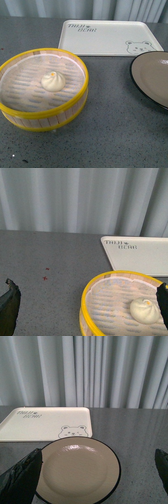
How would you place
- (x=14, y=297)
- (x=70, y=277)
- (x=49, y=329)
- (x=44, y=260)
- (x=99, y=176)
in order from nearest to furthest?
(x=14, y=297), (x=49, y=329), (x=70, y=277), (x=44, y=260), (x=99, y=176)

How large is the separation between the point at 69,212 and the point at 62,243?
14.6cm

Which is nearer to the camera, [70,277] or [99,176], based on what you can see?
[70,277]

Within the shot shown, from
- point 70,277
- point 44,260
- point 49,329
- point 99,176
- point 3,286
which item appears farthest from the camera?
point 99,176

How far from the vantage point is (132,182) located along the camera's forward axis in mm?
692

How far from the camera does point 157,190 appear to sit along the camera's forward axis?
2.339ft

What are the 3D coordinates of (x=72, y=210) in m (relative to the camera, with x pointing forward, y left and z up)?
(0.711, 0.052, 0.180)

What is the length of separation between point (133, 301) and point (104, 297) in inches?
2.65

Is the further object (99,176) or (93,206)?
(93,206)

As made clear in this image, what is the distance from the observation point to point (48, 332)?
0.322 m

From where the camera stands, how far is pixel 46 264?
0.535 m

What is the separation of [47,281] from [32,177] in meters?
0.426

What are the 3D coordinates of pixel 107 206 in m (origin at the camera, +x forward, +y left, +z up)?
(0.718, -0.101, 0.193)

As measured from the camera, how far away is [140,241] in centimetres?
76.2

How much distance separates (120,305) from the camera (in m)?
0.382

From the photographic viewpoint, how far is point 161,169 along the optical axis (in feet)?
2.201

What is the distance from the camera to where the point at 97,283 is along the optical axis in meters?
0.399

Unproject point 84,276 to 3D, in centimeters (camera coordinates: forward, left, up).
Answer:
(49.7, -0.2, -7.4)

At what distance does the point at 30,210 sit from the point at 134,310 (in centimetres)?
59.3

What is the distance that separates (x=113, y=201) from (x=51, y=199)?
267 millimetres

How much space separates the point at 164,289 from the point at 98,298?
1.012 feet

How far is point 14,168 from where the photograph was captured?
2.068ft
